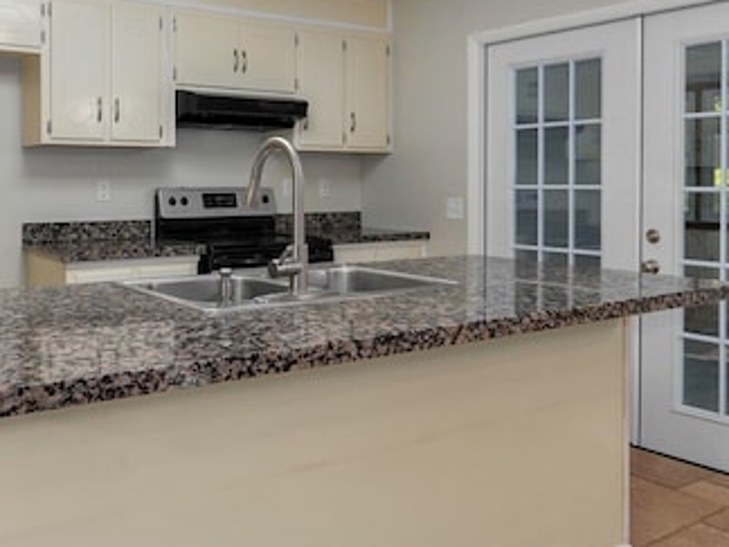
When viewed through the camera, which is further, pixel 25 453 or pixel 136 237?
pixel 136 237

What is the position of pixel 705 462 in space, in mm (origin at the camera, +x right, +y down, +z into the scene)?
(1417, 781, 3627)

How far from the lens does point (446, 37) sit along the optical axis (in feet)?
14.6

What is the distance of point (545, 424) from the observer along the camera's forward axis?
2292 millimetres

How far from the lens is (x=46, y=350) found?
137 cm

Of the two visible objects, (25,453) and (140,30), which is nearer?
(25,453)

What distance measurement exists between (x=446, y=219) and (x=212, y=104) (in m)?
1.49

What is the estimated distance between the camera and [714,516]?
3118 mm

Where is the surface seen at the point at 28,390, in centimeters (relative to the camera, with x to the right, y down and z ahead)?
(-50, 18, 115)

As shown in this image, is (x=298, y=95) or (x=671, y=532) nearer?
(x=671, y=532)

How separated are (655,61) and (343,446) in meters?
2.60

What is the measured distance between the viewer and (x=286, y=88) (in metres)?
4.34

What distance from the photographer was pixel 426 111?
4.62m

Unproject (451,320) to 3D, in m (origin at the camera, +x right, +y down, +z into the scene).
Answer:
(0.18, 0.10, 1.71)

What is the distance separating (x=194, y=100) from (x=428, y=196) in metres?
1.52

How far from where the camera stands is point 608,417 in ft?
8.18

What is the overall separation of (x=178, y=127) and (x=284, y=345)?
3.06 m

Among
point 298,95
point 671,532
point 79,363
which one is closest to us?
point 79,363

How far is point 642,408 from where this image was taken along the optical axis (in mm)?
3850

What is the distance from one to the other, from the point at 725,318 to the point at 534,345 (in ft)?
5.46

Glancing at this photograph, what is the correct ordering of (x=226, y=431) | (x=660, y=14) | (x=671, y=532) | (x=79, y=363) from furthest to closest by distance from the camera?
(x=660, y=14) > (x=671, y=532) > (x=226, y=431) > (x=79, y=363)

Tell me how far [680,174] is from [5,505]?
3.11 m

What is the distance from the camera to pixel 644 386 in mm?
3826
